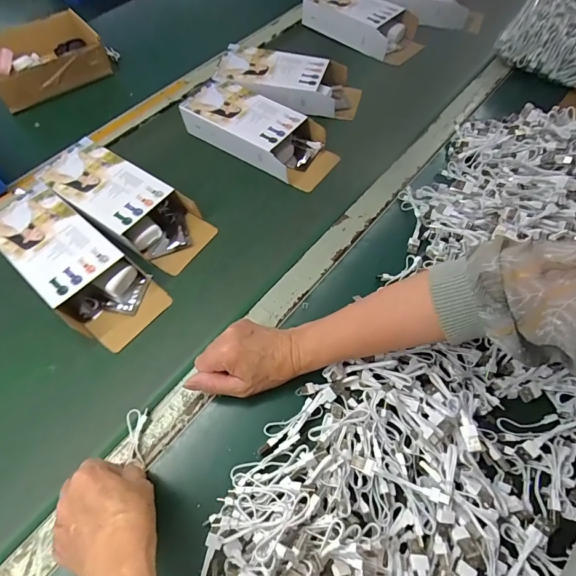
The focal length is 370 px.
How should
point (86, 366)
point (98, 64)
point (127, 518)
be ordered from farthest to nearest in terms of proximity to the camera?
point (98, 64) → point (86, 366) → point (127, 518)

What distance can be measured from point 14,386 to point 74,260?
0.18 m

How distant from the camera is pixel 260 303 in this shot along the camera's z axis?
1.527 feet

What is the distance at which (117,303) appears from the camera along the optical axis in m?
0.47

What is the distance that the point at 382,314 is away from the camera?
1.119ft

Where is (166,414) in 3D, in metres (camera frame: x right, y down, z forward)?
(-0.131, 0.136, 0.403)

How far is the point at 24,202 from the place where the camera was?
49.0 centimetres

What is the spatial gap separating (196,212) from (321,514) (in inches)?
15.57

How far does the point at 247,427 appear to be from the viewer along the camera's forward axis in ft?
1.29

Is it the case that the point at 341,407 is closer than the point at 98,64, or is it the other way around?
the point at 341,407

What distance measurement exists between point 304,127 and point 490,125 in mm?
291

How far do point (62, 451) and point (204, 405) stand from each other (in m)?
0.21

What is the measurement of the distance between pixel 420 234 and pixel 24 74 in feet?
2.40

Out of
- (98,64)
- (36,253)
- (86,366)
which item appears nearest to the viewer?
(36,253)

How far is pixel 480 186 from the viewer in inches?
18.46

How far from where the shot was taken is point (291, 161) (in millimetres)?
596

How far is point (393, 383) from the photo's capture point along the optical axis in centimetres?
38.8

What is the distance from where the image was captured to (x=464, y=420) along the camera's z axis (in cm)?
35.1

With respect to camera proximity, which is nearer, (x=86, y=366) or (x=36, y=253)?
(x=36, y=253)

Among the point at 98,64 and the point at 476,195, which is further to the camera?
the point at 98,64

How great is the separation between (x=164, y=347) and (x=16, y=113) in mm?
543

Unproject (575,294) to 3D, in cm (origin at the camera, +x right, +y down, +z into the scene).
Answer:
(18.5, 0.4, 24.4)

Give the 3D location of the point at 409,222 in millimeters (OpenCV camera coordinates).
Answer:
(162, -88, 500)
